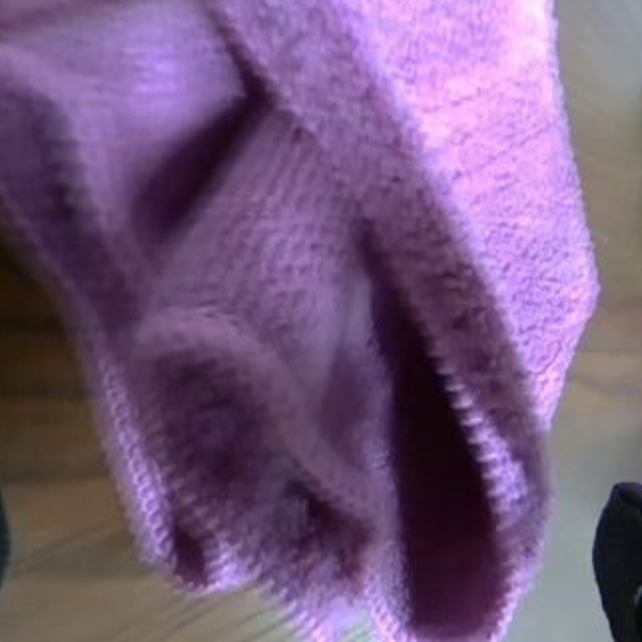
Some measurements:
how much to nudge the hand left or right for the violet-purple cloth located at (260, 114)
Left 4 millimeters

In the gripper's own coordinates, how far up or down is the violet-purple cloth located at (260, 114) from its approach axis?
Up 54 millimeters

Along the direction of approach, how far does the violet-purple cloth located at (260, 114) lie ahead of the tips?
20 millimeters

